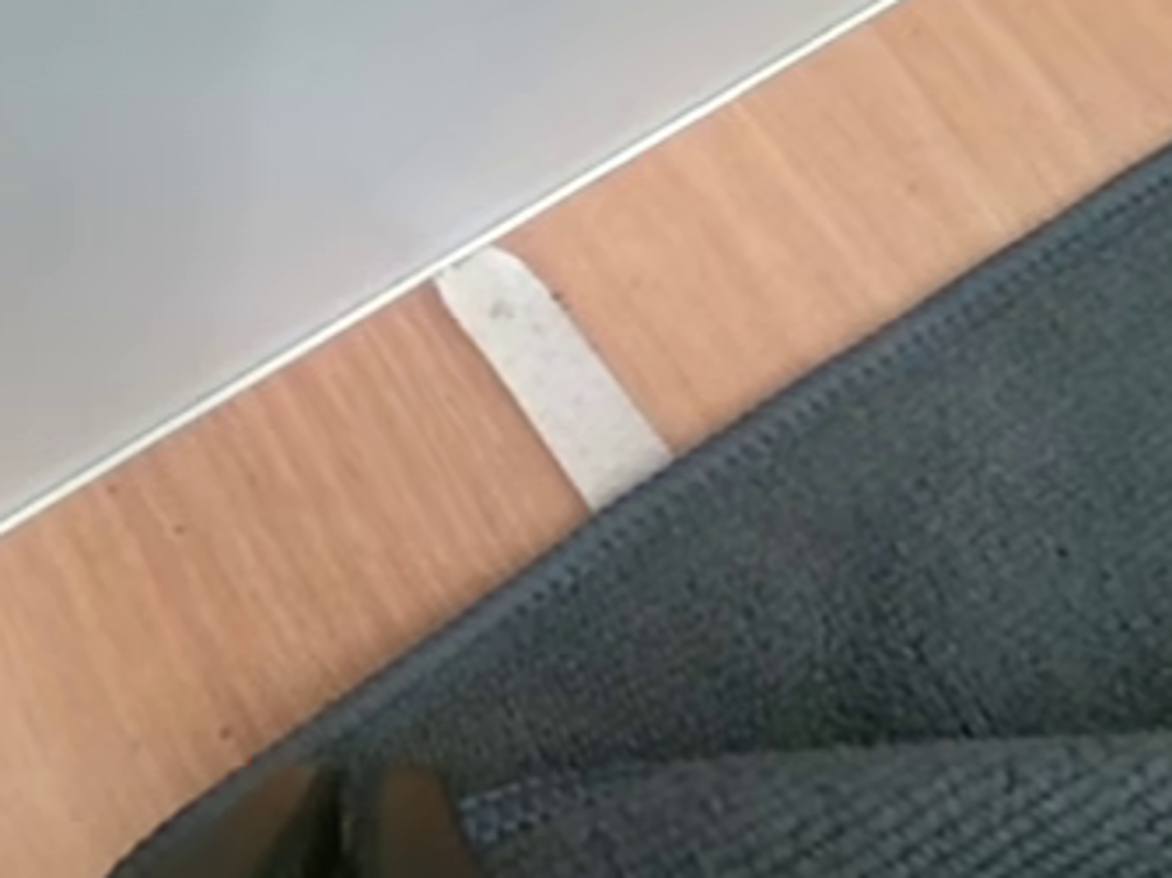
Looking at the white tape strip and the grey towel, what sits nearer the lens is the grey towel.
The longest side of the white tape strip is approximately 32 millimeters.
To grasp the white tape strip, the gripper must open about 11 millimeters.
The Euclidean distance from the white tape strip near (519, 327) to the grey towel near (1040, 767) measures 72 millimeters.
